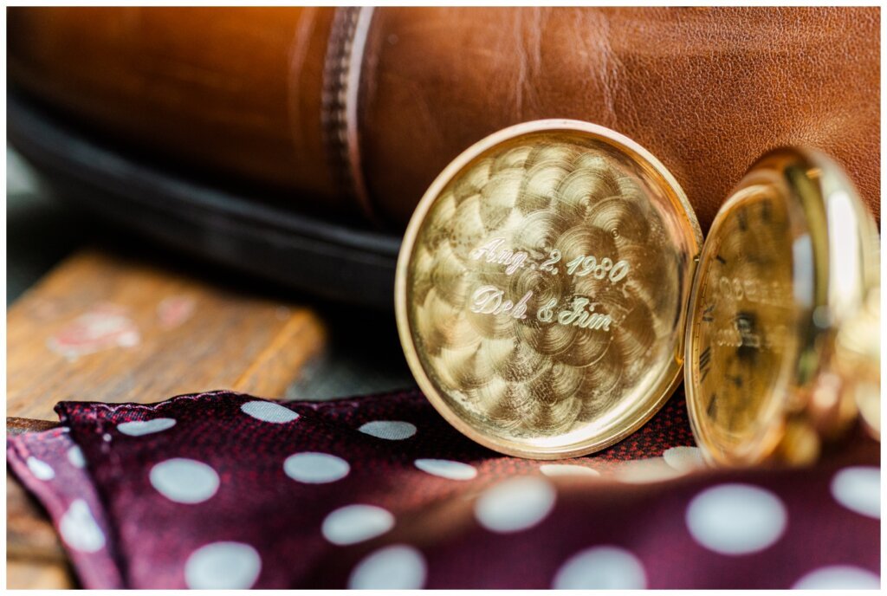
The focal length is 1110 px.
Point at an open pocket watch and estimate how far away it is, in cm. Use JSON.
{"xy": [618, 287], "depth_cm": 17.0}
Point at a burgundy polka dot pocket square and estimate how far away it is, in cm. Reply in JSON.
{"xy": [430, 503], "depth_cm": 15.6}
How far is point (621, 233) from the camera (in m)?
0.169
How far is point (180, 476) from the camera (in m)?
0.156
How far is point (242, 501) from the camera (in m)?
0.154
